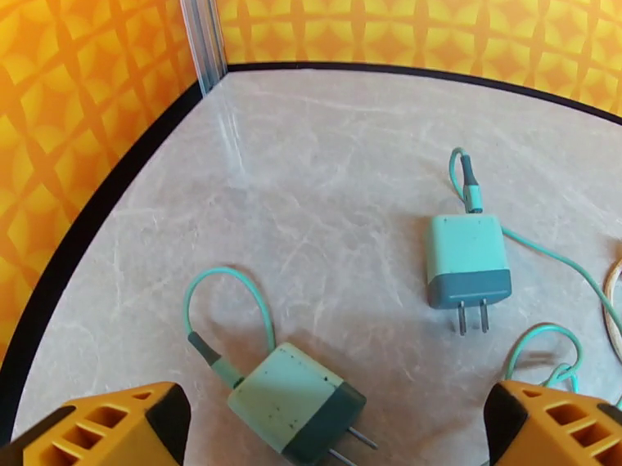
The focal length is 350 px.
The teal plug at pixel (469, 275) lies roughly 0.094 metres from the fingertips.
